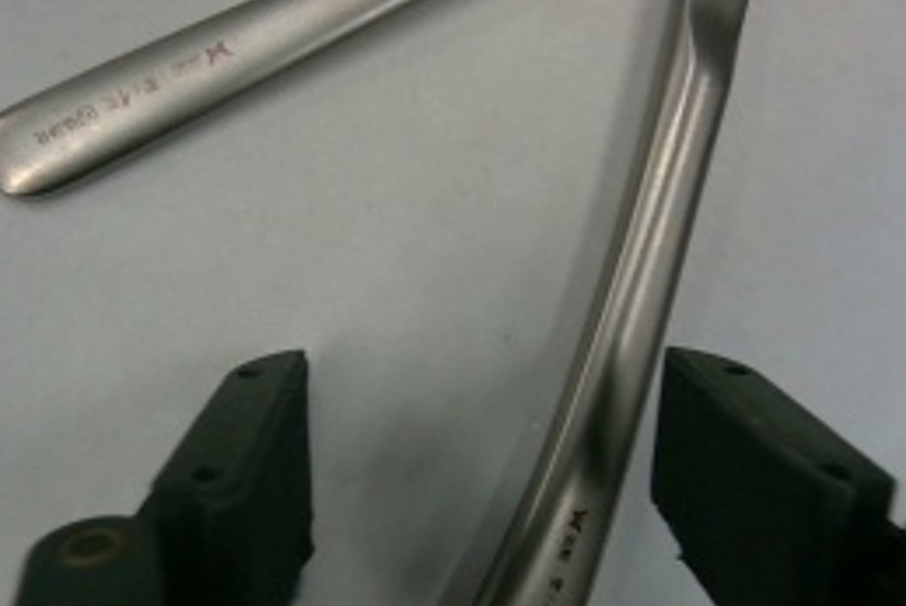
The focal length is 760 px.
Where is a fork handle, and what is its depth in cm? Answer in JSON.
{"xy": [211, 64], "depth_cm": 11.0}
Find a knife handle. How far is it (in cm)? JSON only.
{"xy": [627, 369], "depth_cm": 11.6}
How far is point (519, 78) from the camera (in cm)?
11.6
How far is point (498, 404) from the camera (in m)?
0.118
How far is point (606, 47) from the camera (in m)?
0.117
